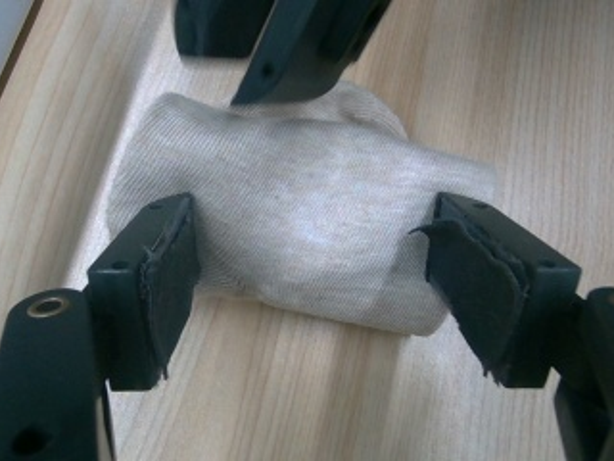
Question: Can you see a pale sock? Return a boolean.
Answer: true

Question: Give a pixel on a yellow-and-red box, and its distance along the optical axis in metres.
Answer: not visible

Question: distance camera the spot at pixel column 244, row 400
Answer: 0.116 meters

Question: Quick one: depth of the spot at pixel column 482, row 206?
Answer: 0.084 meters

